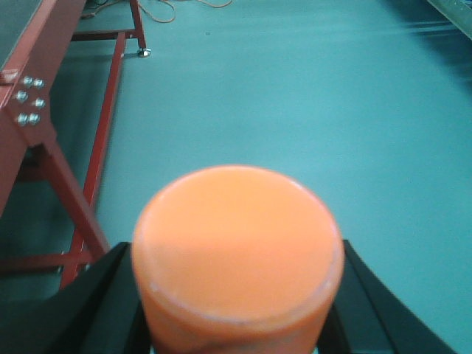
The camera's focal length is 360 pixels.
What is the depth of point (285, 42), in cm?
214.8
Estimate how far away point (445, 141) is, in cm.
157.9
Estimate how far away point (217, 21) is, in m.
2.317
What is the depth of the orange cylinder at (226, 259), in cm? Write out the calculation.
Real size ~ 5.4 cm
Endpoints: (132, 259), (344, 259)
Apparent size = 344 - 132 = 212 px
Depth = focal length * real size / apparent size = 360 * 5.4 / 212 = 9.2 cm
